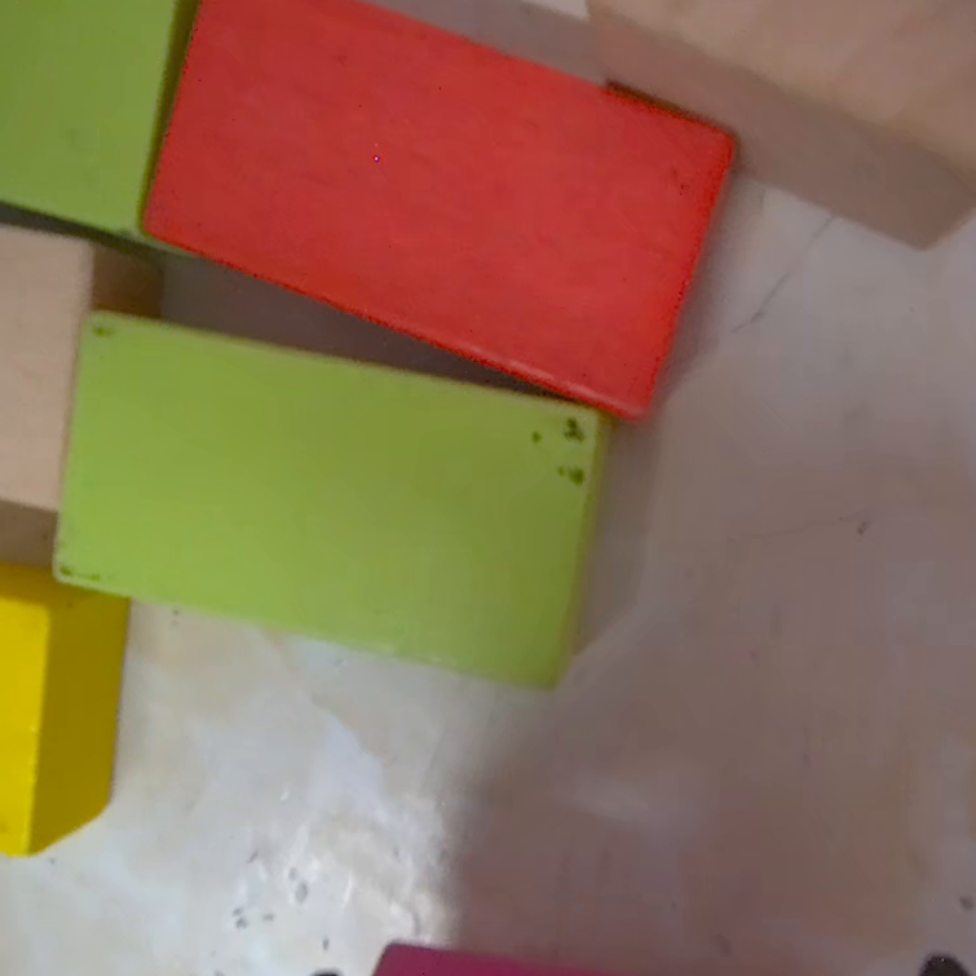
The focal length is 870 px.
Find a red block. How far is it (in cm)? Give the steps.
Pixel: (384, 167)
Edge pixels: (176, 97), (691, 278)
Size in pixels = sqrt((691 - 176)**2 + (278 - 97)**2) = 546 px
Actual size ~ 6.0 cm
Distance = focal length * actual size / size in pixels = 870 * 6.0 / 546 = 9.6 cm
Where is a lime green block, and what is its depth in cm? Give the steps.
Pixel: (341, 500)
Edge pixels: (70, 450), (586, 550)
Size in pixels = sqrt((586 - 70)**2 + (550 - 450)**2) = 526 px
Actual size ~ 6.2 cm
Distance = focal length * actual size / size in pixels = 870 * 6.2 / 526 = 10.3 cm
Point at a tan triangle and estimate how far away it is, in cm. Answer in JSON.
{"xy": [868, 21], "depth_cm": 7.6}
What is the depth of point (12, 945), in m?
0.12
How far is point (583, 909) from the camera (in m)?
0.12
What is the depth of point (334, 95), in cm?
9.5
